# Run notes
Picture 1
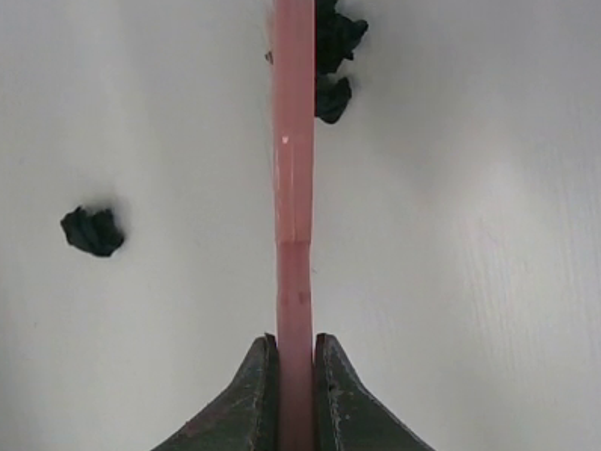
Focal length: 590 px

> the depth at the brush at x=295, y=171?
14.7 centimetres
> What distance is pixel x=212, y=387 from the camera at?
43.9 centimetres
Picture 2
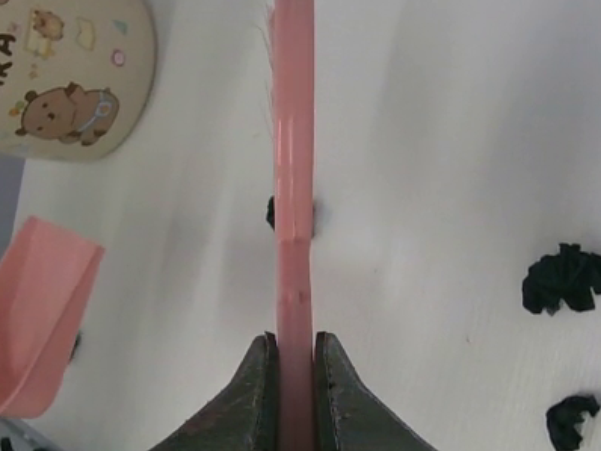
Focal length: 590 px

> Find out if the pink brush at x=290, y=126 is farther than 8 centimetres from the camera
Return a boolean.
True
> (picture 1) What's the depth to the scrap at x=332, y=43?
32.9 centimetres
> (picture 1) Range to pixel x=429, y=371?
36.1 centimetres
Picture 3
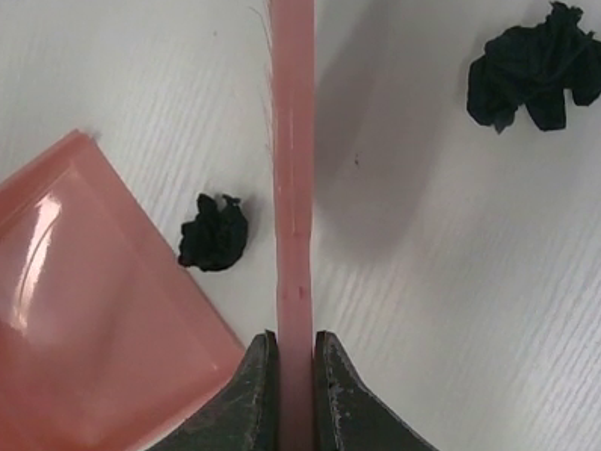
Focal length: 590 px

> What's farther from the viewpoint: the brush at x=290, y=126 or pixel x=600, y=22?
Pixel x=600, y=22
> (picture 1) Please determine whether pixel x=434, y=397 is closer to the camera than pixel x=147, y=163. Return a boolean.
True
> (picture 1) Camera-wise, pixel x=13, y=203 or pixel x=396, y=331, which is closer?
Pixel x=396, y=331
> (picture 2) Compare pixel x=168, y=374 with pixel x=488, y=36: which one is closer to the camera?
Pixel x=488, y=36
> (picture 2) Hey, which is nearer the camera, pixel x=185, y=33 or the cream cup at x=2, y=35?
The cream cup at x=2, y=35
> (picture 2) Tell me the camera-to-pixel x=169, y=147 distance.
60.2 centimetres
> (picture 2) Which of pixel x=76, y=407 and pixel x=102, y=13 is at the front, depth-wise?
Pixel x=102, y=13
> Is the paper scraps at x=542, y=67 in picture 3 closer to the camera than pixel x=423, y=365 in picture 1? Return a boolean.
True
